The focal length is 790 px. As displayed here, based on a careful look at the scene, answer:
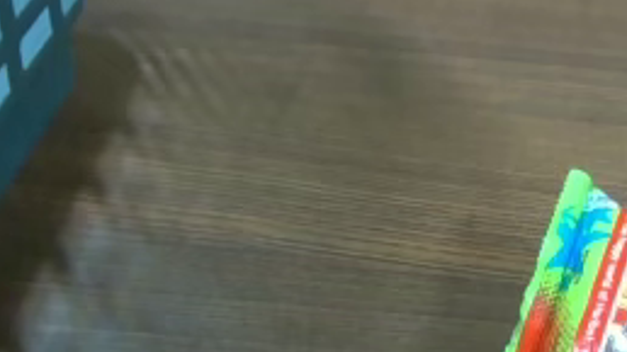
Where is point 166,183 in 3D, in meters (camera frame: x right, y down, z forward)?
(-0.056, 0.003, 0.335)

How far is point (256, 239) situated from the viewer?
311 millimetres

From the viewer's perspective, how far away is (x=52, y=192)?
0.333 m

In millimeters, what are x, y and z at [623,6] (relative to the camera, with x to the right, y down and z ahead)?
(178, -99, 433)

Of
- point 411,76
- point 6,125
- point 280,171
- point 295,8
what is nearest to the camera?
point 6,125

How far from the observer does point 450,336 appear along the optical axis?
275mm

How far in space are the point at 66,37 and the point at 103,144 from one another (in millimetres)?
46

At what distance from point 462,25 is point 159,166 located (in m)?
0.177

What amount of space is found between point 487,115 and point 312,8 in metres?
0.121

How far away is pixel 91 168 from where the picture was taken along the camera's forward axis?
34.3 cm

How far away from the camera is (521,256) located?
0.300 m

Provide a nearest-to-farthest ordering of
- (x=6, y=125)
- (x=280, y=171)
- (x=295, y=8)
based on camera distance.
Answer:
(x=6, y=125), (x=280, y=171), (x=295, y=8)

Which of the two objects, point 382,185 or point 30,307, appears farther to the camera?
point 382,185

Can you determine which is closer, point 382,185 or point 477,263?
point 477,263

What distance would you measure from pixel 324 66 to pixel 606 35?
0.156 meters

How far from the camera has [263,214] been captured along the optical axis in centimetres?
32.0

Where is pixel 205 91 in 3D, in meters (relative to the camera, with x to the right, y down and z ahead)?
(-0.047, -0.039, 0.378)

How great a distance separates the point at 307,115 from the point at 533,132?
0.338ft

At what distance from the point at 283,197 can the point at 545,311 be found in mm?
124

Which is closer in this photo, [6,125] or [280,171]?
[6,125]

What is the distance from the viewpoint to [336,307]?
0.286 meters

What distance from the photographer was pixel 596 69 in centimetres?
38.9

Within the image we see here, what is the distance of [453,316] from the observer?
281 mm
